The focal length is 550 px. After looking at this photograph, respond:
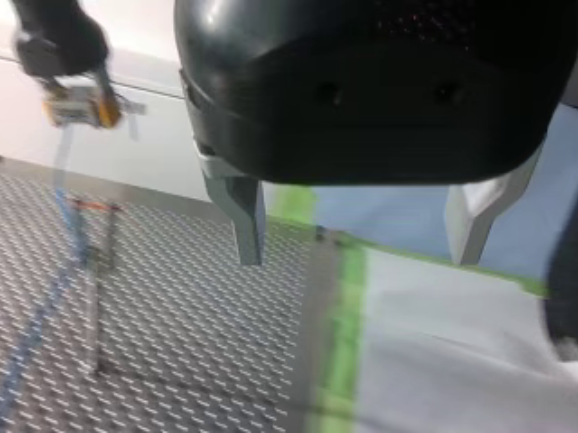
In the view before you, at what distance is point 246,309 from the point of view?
64.4 cm

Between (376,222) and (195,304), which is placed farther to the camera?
(376,222)

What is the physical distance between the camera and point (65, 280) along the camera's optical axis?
62.8cm

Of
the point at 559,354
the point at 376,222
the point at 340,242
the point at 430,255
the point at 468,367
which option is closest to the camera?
the point at 468,367

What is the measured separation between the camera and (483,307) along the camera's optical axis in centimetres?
75.1

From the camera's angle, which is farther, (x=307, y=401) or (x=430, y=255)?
(x=430, y=255)

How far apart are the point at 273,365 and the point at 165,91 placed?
2.773ft

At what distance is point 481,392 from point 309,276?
0.859 ft

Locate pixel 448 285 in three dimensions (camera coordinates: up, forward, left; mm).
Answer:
(-102, 791, -234)

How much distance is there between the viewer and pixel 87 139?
129.8 centimetres

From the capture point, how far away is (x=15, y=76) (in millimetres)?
1269

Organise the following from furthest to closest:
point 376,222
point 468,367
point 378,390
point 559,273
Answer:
point 376,222 → point 559,273 → point 468,367 → point 378,390

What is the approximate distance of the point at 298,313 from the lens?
656 millimetres

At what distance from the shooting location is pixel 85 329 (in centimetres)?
56.1

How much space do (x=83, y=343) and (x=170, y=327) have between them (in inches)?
3.42

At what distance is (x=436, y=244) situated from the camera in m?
0.95

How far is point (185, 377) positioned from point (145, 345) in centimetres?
6.1

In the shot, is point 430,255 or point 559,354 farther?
point 430,255

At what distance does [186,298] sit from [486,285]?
1.480ft

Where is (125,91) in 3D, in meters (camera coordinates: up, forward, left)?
(0.277, 1.246, 0.361)

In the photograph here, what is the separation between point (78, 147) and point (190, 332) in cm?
86.4

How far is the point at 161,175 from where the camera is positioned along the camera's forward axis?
1.30 m

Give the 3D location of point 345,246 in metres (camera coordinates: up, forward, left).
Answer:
(-0.046, 0.836, -0.087)
